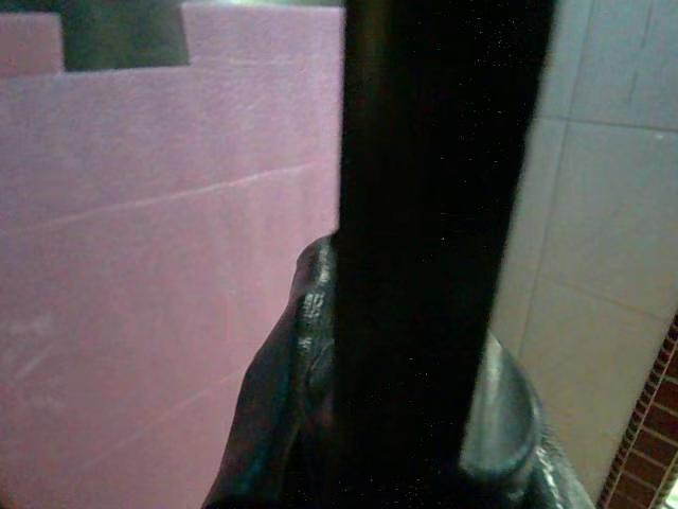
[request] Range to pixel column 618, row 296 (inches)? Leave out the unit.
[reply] 23
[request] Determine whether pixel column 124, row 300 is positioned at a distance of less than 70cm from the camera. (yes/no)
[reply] Yes
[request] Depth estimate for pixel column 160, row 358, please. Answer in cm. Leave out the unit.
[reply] 34
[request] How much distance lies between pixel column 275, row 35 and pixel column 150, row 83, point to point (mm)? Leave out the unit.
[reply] 101
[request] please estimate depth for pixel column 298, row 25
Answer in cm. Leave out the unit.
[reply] 33
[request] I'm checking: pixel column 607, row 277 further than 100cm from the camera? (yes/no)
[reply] No
